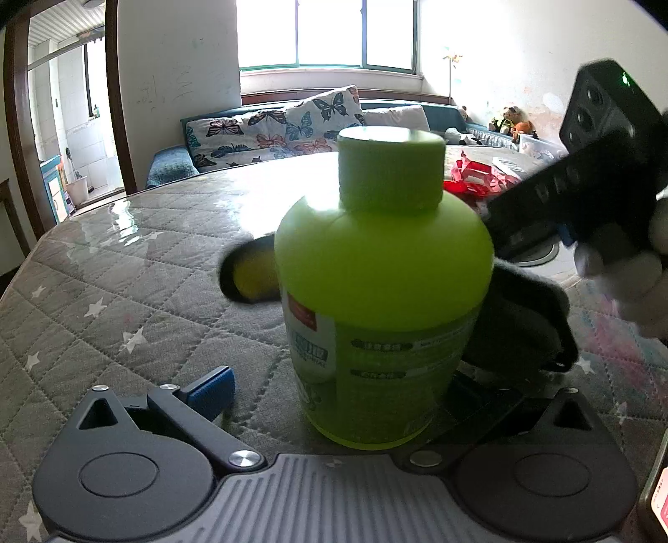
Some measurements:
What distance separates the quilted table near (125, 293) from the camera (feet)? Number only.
0.7
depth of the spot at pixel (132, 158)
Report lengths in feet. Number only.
4.7
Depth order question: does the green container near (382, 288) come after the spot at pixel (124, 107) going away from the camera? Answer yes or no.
No.
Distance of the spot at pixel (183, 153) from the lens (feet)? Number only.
4.0
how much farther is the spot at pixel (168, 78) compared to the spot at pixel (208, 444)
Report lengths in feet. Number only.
4.0
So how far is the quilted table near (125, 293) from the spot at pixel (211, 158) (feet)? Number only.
4.9
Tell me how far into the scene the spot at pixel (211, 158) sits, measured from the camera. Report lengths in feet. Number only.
4.7
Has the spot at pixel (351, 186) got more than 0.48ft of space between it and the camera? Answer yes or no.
No.
